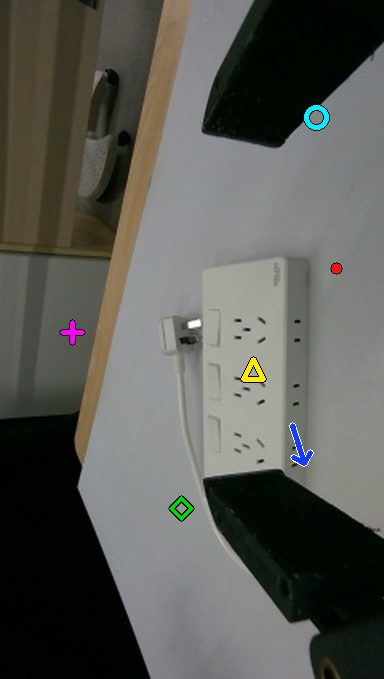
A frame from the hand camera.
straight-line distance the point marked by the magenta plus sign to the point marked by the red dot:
163.4 centimetres
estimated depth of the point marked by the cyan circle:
22.5 centimetres
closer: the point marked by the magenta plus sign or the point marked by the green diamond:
The point marked by the green diamond
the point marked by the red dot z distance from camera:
22.1 centimetres
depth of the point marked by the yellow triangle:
25.0 centimetres
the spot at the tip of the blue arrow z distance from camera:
24.7 centimetres
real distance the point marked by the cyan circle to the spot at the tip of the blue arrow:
23.4 centimetres
